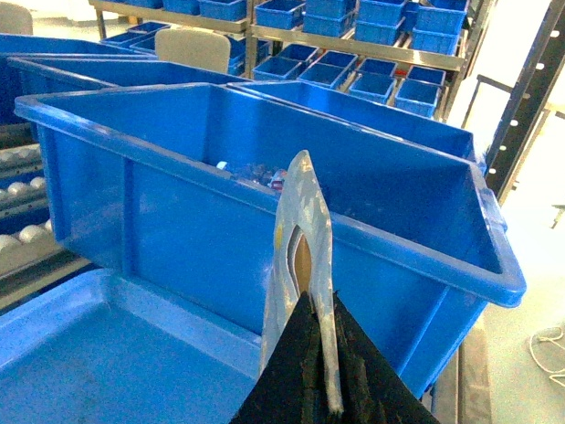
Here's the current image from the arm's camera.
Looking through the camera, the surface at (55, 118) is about 33.0 centimetres away.
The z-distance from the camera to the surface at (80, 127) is 32.2 centimetres.
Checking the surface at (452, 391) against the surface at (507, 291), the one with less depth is the surface at (507, 291).
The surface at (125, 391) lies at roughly 30.5 centimetres from the camera.
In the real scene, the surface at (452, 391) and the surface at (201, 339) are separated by 24.1 centimetres, point to point.
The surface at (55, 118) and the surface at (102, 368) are 22.8 centimetres apart.
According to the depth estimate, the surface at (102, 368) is 31.8 centimetres from the camera.
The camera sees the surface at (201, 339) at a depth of 35.2 centimetres.
